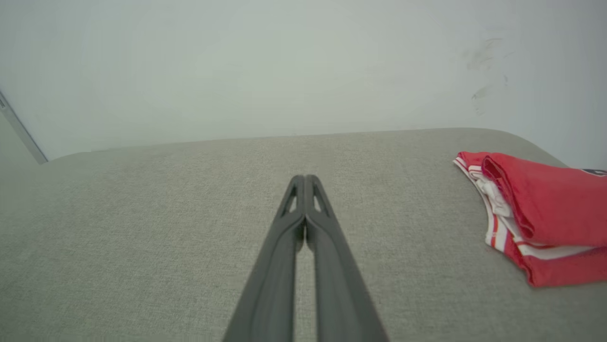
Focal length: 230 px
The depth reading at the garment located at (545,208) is 196 millimeters.
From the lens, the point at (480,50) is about 515 millimeters away.
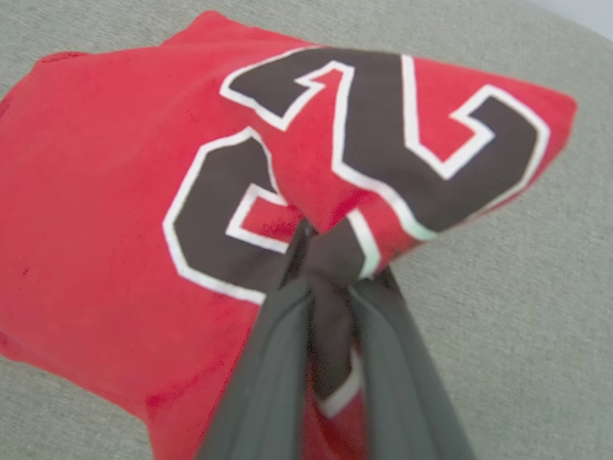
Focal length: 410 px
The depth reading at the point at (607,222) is 259 millimeters.
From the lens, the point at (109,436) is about 189 millimeters away.
